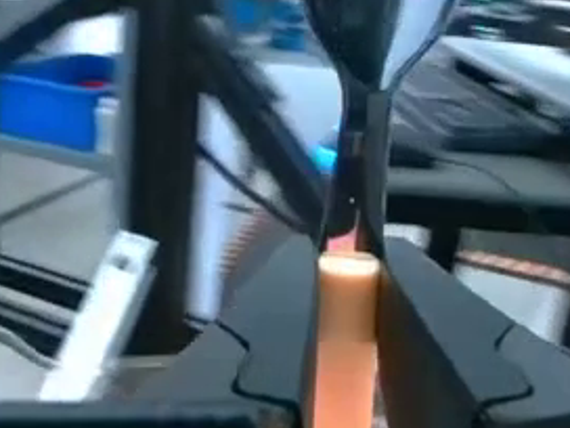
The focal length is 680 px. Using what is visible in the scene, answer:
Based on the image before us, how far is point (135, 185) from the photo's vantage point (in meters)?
0.39

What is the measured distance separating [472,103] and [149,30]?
2.081ft

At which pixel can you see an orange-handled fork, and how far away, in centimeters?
(357, 87), 9.1 centimeters

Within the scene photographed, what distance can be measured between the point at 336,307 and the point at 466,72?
1026 mm

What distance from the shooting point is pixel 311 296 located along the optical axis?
0.08m

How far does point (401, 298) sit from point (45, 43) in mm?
554

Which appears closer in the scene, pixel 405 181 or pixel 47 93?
pixel 405 181

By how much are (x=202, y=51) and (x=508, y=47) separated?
905 millimetres

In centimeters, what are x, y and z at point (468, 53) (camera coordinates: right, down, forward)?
(28.9, -25.4, 105.8)

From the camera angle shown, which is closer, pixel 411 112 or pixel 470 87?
pixel 411 112

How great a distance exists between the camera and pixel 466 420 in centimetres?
6.7

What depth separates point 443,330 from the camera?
0.248 feet

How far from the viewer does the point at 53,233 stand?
7.031ft

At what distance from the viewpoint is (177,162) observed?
381 mm

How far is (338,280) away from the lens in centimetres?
9.8

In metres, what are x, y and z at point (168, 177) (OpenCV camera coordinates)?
(-0.066, -0.021, 0.384)

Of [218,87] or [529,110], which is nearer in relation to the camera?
[218,87]

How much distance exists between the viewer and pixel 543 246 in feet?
2.35
